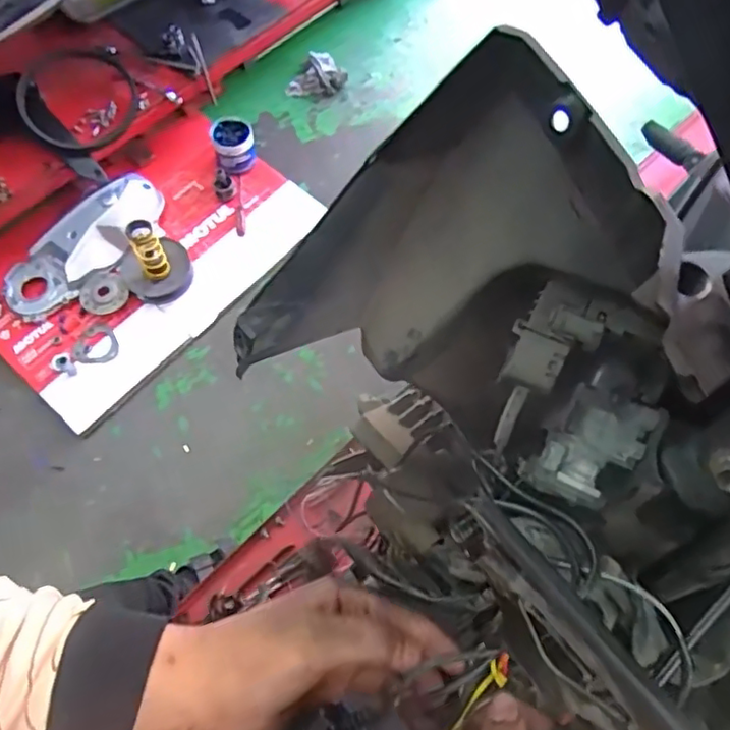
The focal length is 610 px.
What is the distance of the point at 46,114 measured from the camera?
4.616 feet

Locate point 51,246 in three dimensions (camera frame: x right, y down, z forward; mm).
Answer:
(-731, -275, 1415)

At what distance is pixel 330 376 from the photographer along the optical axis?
54.38 inches

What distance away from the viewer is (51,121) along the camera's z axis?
4.571 feet

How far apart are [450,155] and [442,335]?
0.317 feet

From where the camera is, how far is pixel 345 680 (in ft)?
1.123

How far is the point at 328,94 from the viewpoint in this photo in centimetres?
176.0

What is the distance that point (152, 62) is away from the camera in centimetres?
151.9

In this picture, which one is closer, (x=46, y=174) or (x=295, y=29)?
(x=46, y=174)

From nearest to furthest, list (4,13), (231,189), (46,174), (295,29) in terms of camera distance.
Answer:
(4,13)
(46,174)
(231,189)
(295,29)

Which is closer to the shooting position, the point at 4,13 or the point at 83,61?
the point at 4,13

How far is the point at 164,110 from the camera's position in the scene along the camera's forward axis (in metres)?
1.518

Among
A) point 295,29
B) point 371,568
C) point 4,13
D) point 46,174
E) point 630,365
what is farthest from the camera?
point 295,29

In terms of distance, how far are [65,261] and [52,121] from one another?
314 mm

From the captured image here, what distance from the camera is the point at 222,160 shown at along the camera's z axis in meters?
1.543

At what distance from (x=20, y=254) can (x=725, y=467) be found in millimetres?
1503

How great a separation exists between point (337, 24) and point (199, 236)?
83.7cm

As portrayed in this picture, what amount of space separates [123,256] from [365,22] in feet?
3.428

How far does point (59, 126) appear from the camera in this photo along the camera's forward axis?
4.603ft

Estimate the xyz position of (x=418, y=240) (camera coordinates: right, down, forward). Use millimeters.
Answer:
(30, -69, 340)

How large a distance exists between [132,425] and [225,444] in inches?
8.23

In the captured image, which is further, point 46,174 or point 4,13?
point 46,174

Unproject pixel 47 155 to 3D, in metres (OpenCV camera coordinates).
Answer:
(-0.724, -0.477, 1.387)
